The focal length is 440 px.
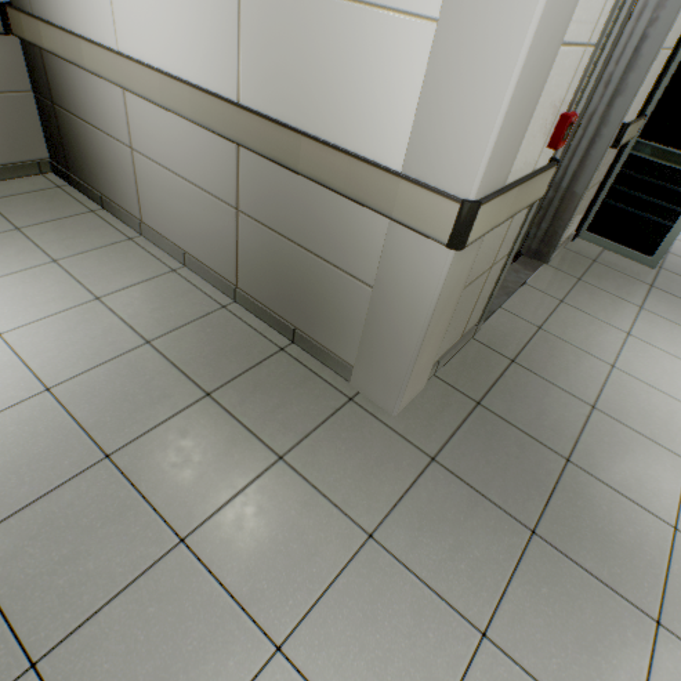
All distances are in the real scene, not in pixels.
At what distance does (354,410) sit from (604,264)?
3112 mm

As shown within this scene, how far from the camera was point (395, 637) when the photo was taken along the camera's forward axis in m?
1.51

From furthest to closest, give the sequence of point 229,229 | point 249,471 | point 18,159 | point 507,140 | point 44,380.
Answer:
1. point 18,159
2. point 229,229
3. point 44,380
4. point 249,471
5. point 507,140

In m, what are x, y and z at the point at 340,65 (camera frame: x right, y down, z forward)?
(0.00, -1.02, 1.62)

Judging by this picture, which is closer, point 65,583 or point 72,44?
point 65,583

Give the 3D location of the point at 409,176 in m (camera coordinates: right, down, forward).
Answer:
(0.25, -0.60, 1.61)

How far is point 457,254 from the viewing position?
1.68 meters

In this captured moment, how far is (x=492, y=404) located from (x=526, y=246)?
6.62ft

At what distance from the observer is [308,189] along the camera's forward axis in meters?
1.98

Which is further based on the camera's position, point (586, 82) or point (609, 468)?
point (609, 468)

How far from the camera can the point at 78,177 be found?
3.44 metres

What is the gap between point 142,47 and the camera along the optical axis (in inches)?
89.8

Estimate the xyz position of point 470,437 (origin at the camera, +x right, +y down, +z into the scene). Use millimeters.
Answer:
(651, 483, 2218)

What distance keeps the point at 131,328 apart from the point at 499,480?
204 centimetres

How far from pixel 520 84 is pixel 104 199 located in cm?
304

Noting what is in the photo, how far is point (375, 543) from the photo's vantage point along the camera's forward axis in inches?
68.5

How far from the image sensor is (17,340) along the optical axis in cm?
224

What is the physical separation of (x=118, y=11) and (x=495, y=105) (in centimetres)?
214

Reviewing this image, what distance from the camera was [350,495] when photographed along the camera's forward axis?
73.9 inches

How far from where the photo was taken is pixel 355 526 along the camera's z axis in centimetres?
178

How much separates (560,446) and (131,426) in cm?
207

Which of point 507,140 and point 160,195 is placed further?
point 160,195

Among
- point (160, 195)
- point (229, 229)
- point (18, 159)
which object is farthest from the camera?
point (18, 159)
